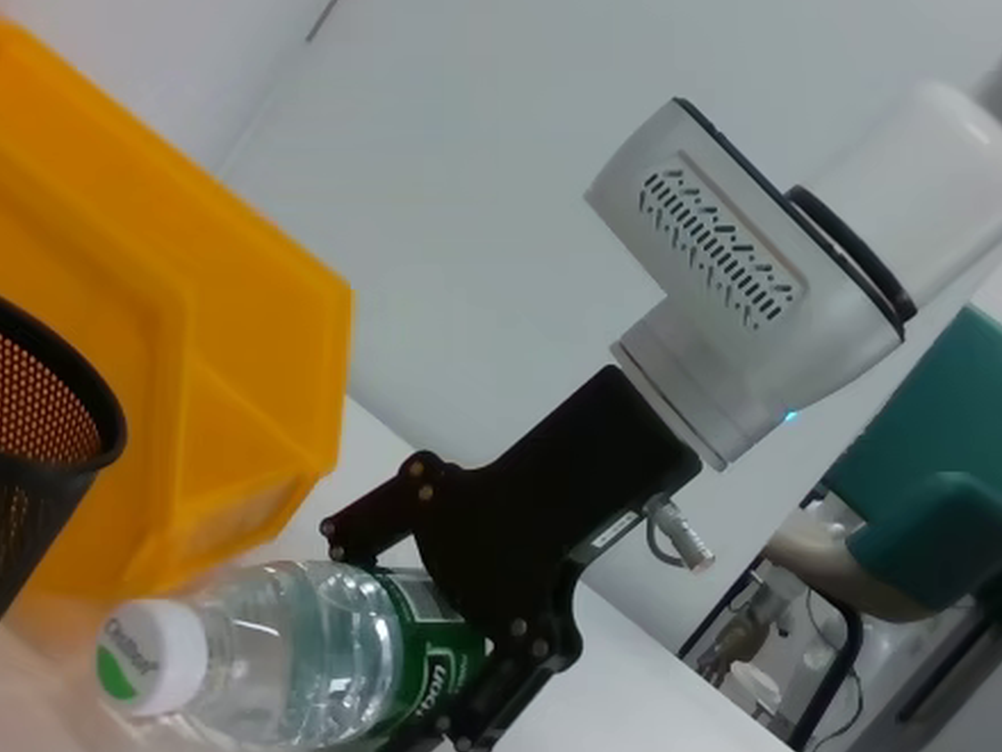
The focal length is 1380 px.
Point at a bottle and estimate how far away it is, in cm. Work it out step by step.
Position in the image: (292, 655)
Edges: (283, 749), (299, 563)
Span in pixels = √((299 - 283)² + (749 - 563)²) = 187 px
Real span ≈ 5.7 cm
Distance from the camera = focal length × real span / span in pixels = 1380 × 5.7 / 187 = 42.1 cm
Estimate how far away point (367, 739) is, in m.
0.50
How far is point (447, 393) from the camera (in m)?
0.85
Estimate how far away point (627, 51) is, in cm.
79.5
